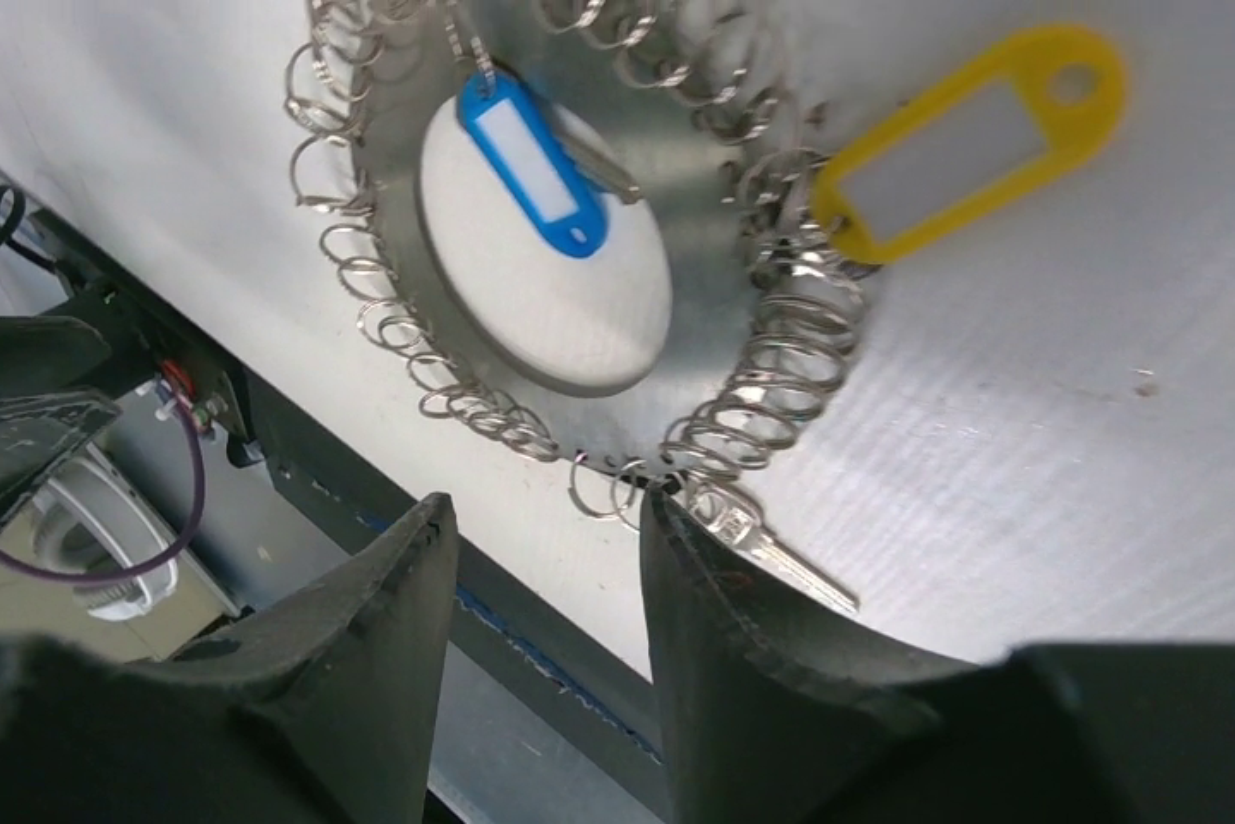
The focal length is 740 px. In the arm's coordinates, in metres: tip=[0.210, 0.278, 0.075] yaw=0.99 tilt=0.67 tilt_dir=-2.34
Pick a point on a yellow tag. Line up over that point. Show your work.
Yellow tag: pixel (1004, 127)
Going straight down, the gripper lands at: (682, 356)
Error right in the picture ≈ 0.047 m
Error up in the picture ≈ 0.070 m
Picture right, in the arm's axes = (cos(yaw), sin(yaw)) = (cos(0.99), sin(0.99)) = (0.549, 0.836)
Picture up, in the arm's axes = (-sin(yaw), cos(yaw)) = (-0.836, 0.549)
Move = error right × picture right + error up × picture up = 0.047 × (0.549, 0.836) + 0.070 × (-0.836, 0.549) = (-0.033, 0.078) m
Target = tip + move = (0.210, 0.278) + (-0.033, 0.078) = (0.177, 0.356) m
Length of the move = √((-0.033)² + 0.078²) = 0.085 m
Lined up to begin with (within 0.02 m)? 0.085 ≥ 0.02, so no
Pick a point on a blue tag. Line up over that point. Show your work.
Blue tag: pixel (505, 124)
Going straight down, the gripper lands at: (682, 356)
Error right in the picture ≈ -0.051 m
Error up in the picture ≈ 0.047 m
Picture right, in the arm's axes = (cos(yaw), sin(yaw)) = (cos(0.99), sin(0.99)) = (0.549, 0.836)
Picture up, in the arm's axes = (-sin(yaw), cos(yaw)) = (-0.836, 0.549)
Move = error right × picture right + error up × picture up = -0.051 × (0.549, 0.836) + 0.047 × (-0.836, 0.549) = (-0.067, -0.017) m
Target = tip + move = (0.210, 0.278) + (-0.067, -0.017) = (0.143, 0.261) m
Length of the move = √((-0.067)² + (-0.017)²) = 0.069 m
Lined up to begin with (within 0.02 m)? 0.069 ≥ 0.02, so no
